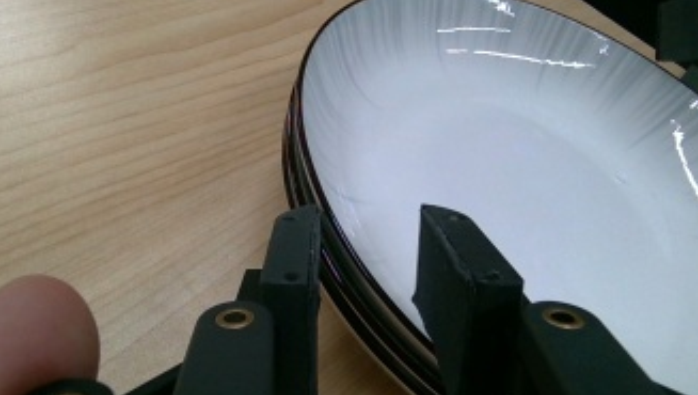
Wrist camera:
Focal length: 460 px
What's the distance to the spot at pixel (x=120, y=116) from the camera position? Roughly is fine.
Around 17cm
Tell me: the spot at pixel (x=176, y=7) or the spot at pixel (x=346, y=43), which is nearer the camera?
The spot at pixel (x=346, y=43)
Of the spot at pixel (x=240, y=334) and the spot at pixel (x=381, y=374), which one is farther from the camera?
The spot at pixel (x=381, y=374)
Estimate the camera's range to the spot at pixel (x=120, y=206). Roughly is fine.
Around 14cm
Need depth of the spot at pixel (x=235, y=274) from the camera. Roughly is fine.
Around 14cm
